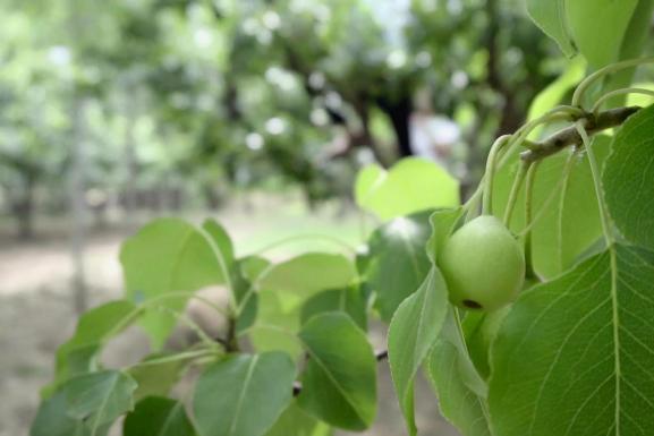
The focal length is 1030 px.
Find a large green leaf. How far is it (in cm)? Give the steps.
Position in the image: (555, 207)
Opposite edges: (544, 276), (567, 150)
Apparent size = sqrt((567 - 544)**2 + (276 - 150)**2) = 128 px
Physical size ~ 3.9 cm
Distance = focal length * physical size / apparent size = 1030 * 3.9 / 128 = 31.4 cm
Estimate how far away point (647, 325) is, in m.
0.236
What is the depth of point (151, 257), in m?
0.414
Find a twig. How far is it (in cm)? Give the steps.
Position in the image: (574, 134)
Opposite edges: (520, 157), (637, 107)
Apparent size = sqrt((637 - 520)**2 + (157 - 107)**2) = 127 px
Physical size ~ 3.4 cm
Distance = focal length * physical size / apparent size = 1030 * 3.4 / 127 = 27.6 cm
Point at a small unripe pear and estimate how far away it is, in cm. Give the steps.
Position in the image: (483, 265)
Opposite edges: (482, 309), (483, 215)
Apparent size = sqrt((483 - 482)**2 + (309 - 215)**2) = 94 px
Physical size ~ 2.2 cm
Distance = focal length * physical size / apparent size = 1030 * 2.2 / 94 = 24.1 cm
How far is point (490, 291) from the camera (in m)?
0.238
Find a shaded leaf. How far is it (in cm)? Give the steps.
Position in the image: (168, 270)
Opposite edges: (152, 343), (184, 221)
Apparent size = sqrt((184 - 152)**2 + (343 - 221)**2) = 126 px
Physical size ~ 5.1 cm
Distance = focal length * physical size / apparent size = 1030 * 5.1 / 126 = 41.7 cm
